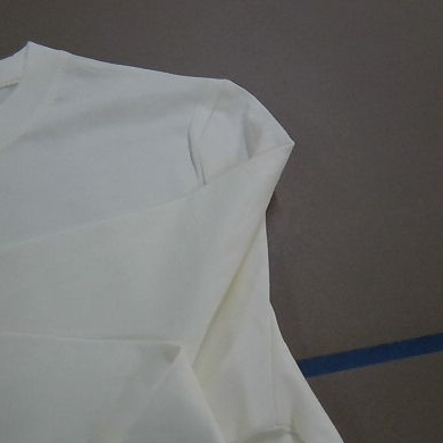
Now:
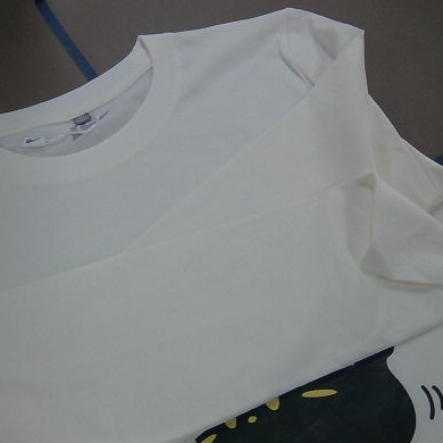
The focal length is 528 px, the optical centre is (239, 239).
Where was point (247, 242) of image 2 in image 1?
out of view
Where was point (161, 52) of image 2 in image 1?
[40, 71]
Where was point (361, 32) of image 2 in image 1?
[290, 144]
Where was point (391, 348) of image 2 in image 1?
out of view
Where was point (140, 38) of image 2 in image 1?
[28, 44]
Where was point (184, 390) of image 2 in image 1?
out of view
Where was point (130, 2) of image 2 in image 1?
[50, 2]
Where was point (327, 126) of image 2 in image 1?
[183, 249]
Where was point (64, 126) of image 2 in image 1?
out of view
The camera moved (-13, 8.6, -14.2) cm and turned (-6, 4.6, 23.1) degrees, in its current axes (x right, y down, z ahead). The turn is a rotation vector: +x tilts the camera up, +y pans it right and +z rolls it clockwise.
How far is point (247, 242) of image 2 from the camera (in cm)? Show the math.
Same point in image 1: out of view, so can't triangulate
Depth ≈ 39.6 cm
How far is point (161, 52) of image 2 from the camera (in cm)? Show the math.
Same point in image 1: (40, 71)
Lens distortion: small
Without the rotation = (40, 71) rotated by (6, -4.6, -23.1) degrees = (-82, 110)
Parallax in x = -82 - 161 = -243 px
Pixels from centre = -82 - 239 = -321 px
Depth = (focal length · move right - pixels from centre · move ahead) / parallax = (528 · (-13) - (-321) · (-14.2)) / (-243) = (-6864 - 4558.2) / (-243) = -11422.2 / (-243) = 47.0 cm
